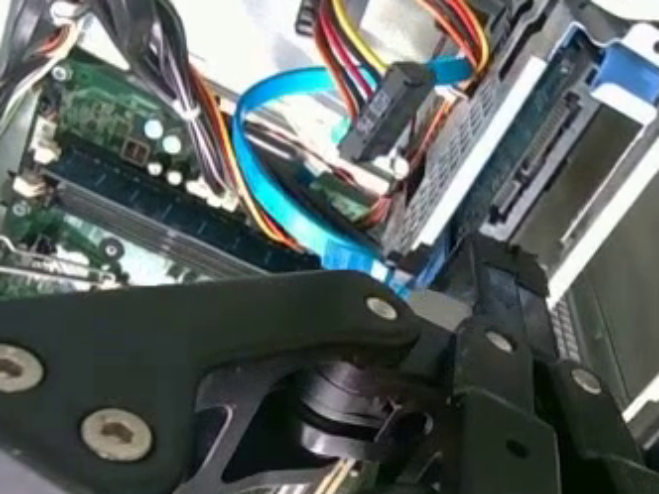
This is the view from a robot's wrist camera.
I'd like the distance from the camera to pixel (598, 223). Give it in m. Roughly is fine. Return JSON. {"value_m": 0.21}
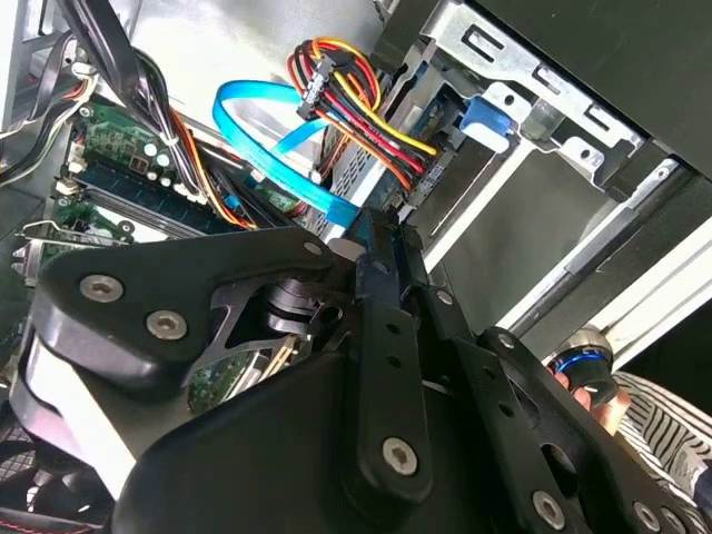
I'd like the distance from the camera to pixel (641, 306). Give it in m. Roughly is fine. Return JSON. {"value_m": 0.41}
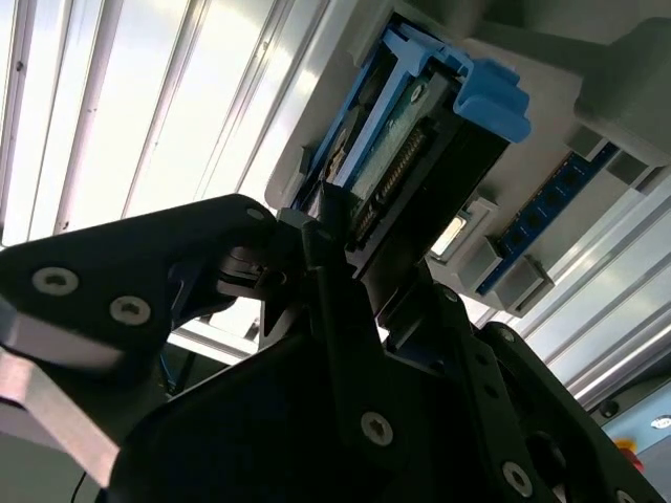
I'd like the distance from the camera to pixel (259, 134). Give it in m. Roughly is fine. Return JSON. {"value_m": 0.26}
